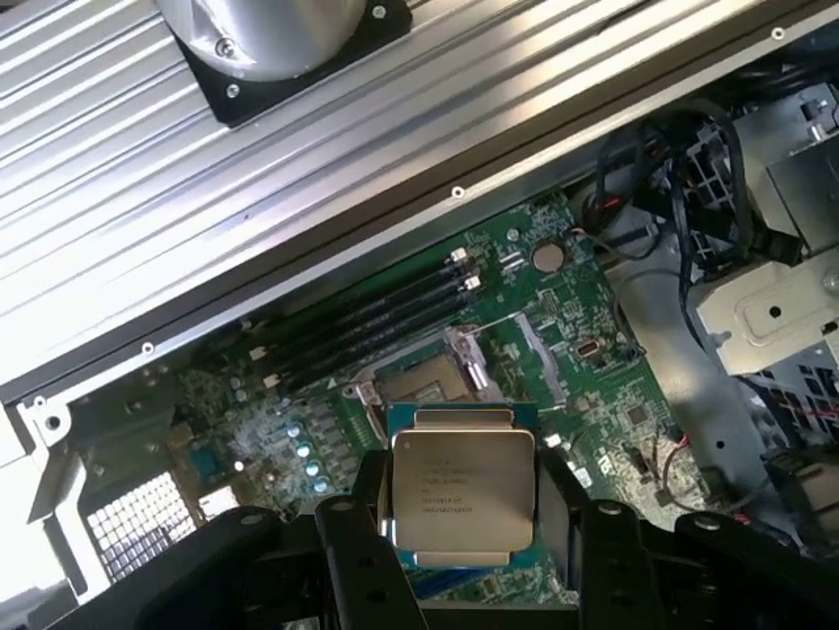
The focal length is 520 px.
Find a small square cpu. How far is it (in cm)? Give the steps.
Position in the image: (464, 458)
Edge pixels: (462, 404), (462, 566)
Size in the image = 566 − 404 = 162 px
Real size ≈ 4.3 cm
Depth = focal length × real size / size in the image = 520 × 4.3 / 162 = 13.8 cm
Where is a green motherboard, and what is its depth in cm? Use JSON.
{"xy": [500, 314], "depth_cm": 34.9}
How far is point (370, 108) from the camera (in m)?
0.379
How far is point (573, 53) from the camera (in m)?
0.371
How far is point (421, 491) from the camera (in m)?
0.137
